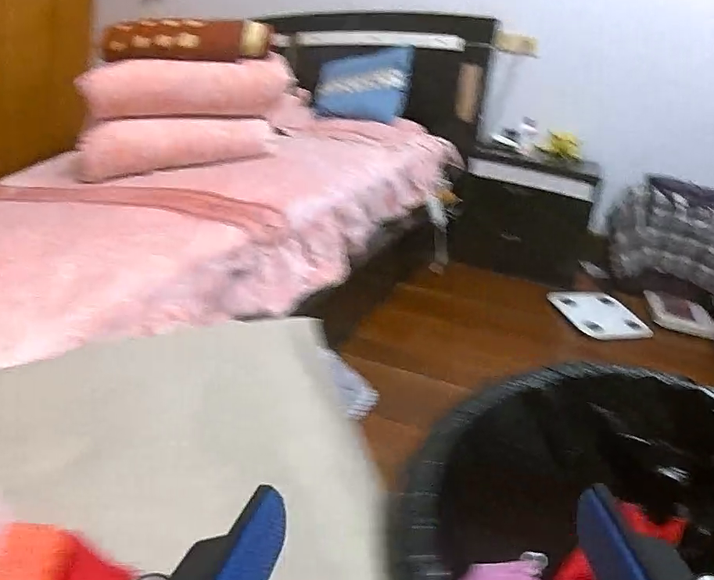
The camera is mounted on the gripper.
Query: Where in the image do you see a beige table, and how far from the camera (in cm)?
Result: (x=132, y=424), 30.2 centimetres
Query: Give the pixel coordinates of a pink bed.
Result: (x=132, y=236)
